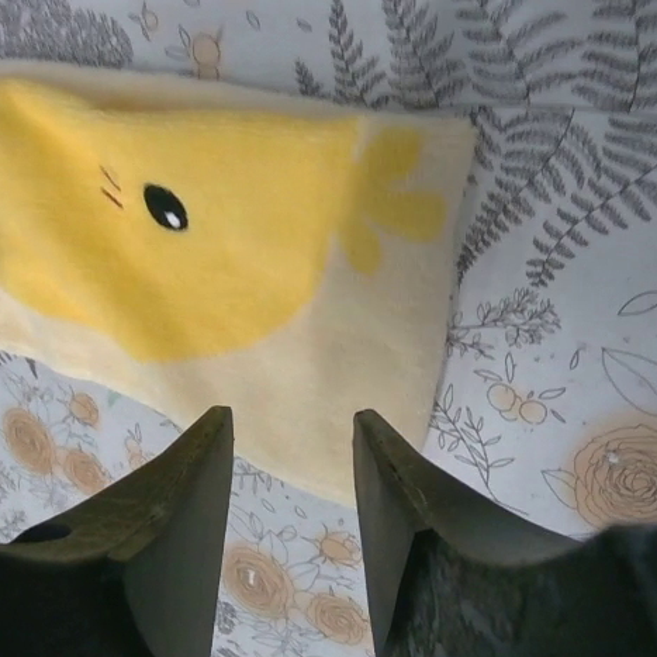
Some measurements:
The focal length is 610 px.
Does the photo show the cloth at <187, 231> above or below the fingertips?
Above
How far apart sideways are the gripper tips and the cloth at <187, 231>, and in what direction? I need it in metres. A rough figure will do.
0.04 metres left
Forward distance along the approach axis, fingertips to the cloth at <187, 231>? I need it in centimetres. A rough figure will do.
About 8 centimetres
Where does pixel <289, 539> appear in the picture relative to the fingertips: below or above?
Below
